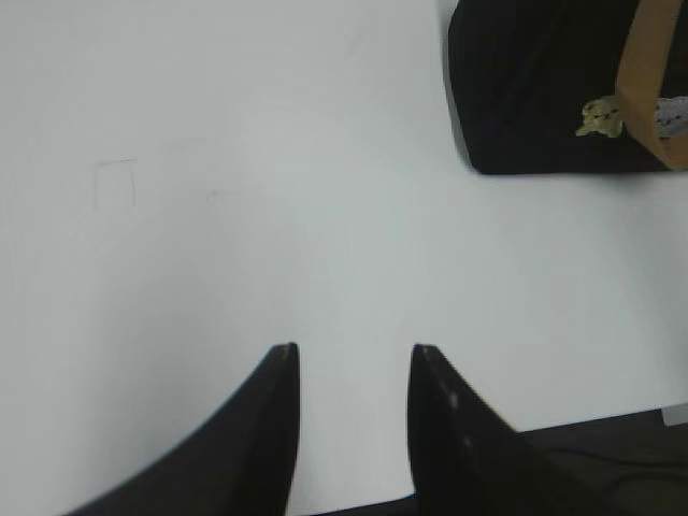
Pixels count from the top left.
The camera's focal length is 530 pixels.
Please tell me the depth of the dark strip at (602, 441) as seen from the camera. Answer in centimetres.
33.4
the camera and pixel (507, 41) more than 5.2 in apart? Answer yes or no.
Yes
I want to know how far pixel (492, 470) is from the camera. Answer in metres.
0.072
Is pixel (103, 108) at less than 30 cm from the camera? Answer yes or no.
No
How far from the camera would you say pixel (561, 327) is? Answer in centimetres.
34.7
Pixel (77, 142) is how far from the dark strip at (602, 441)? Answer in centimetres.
40.2
